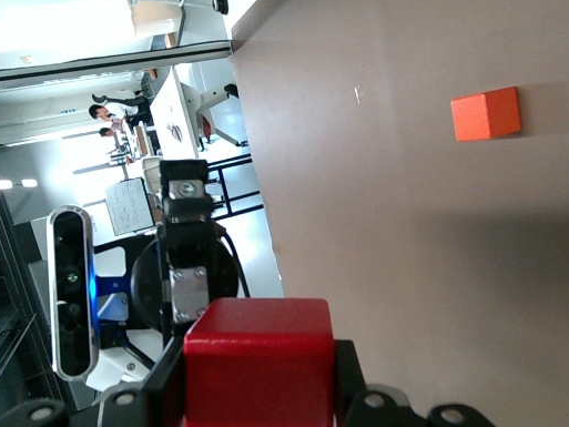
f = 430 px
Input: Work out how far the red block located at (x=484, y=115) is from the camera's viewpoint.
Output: 463 mm
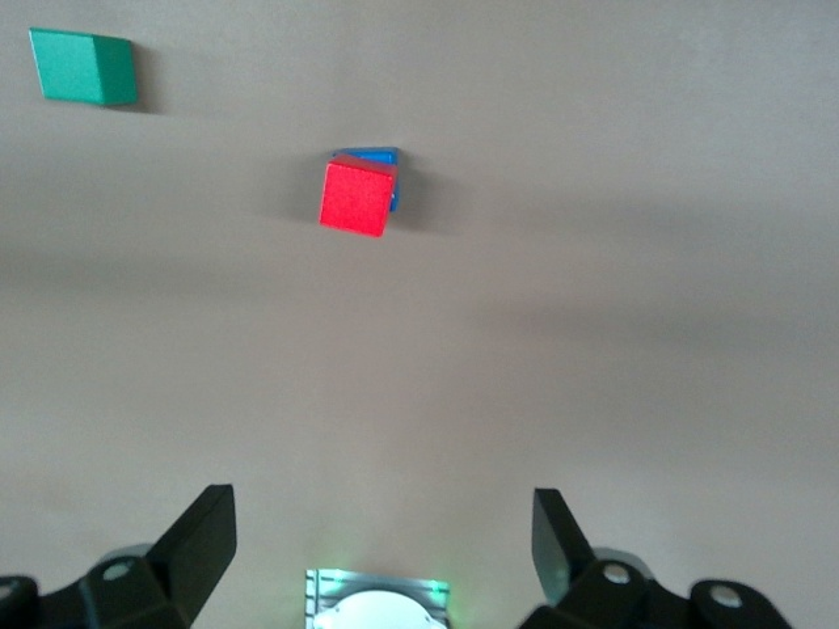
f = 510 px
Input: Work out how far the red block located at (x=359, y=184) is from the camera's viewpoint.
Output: 375 mm
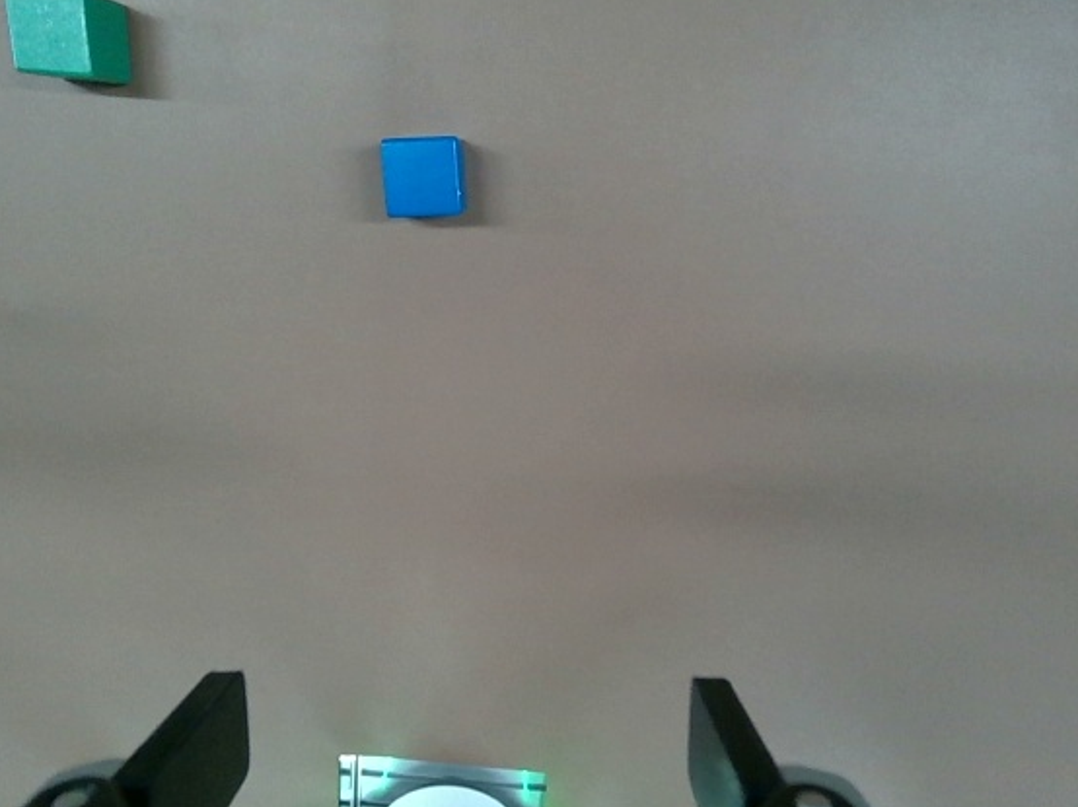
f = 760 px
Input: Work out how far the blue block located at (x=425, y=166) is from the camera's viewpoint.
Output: 490 mm
